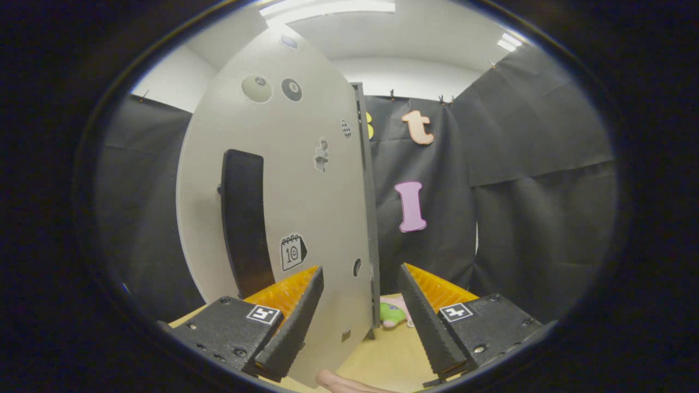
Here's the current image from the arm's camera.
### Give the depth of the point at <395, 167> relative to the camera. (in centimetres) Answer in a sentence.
The z-distance from the camera to the point at <395, 167> is 98.7 cm.

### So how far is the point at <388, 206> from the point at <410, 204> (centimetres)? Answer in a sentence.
As the crow flies, the point at <388, 206> to the point at <410, 204> is 12.8 cm.

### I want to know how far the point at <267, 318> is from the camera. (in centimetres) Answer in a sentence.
The estimated depth of the point at <267, 318> from the camera is 6.2 cm.

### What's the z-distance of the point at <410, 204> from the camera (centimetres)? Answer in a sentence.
The distance from the camera to the point at <410, 204> is 97.1 cm.

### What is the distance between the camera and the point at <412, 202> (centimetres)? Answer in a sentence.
The photo places the point at <412, 202> at a depth of 97.0 cm.

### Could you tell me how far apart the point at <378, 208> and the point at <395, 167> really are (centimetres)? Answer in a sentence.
distance from the point at <378, 208> to the point at <395, 167> is roughly 28.3 cm

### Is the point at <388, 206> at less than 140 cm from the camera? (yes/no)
Yes.

